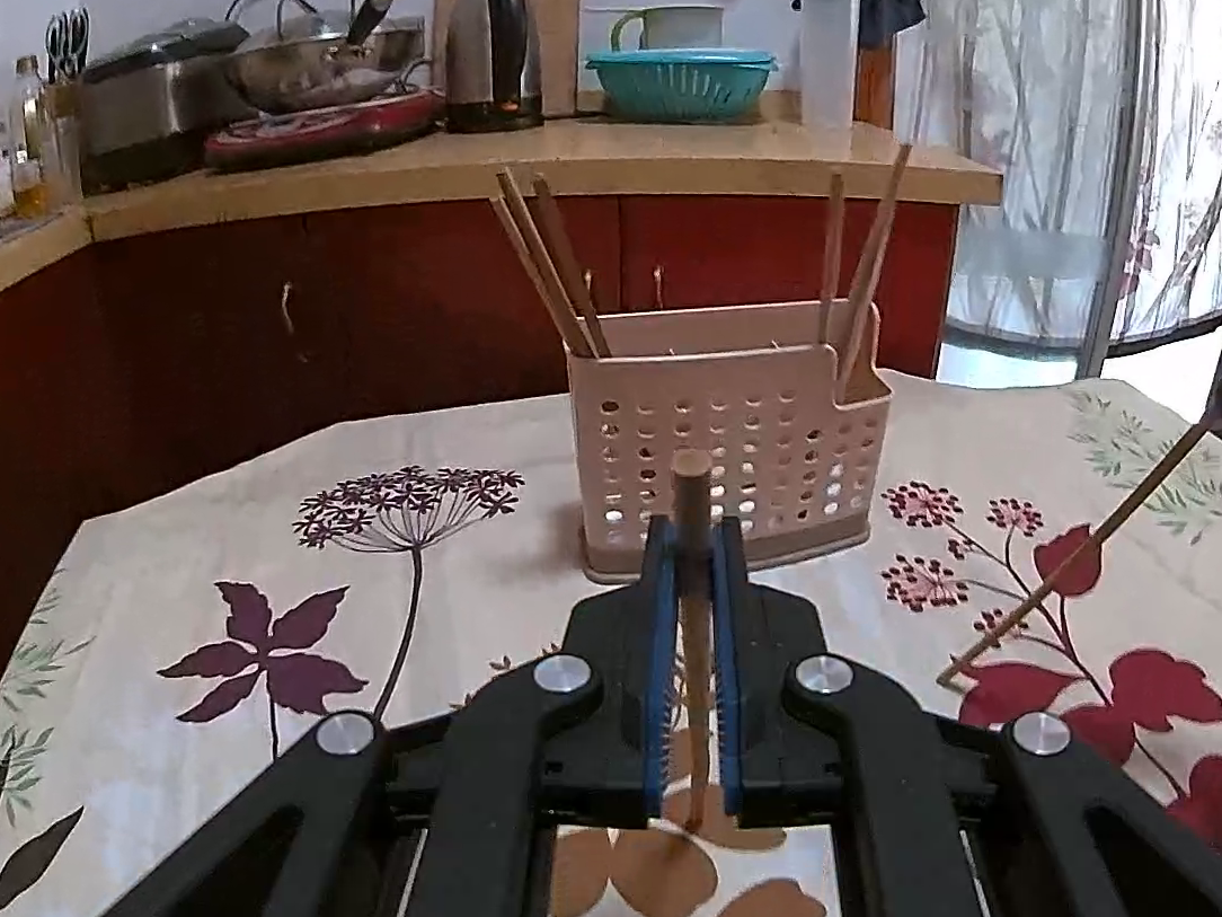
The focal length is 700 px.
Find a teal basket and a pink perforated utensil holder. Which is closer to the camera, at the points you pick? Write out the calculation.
Teal basket: pixel (662, 85), depth ≈ 92.2 cm
Pink perforated utensil holder: pixel (737, 386), depth ≈ 35.0 cm
Compare the depths: 35.0 < 92.2
Closer: pink perforated utensil holder
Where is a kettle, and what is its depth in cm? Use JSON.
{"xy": [493, 44], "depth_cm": 85.4}
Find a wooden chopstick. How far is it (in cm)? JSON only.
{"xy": [549, 218], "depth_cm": 28.6}
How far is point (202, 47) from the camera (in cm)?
77.0
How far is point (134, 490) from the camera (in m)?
0.73
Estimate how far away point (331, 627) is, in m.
0.34
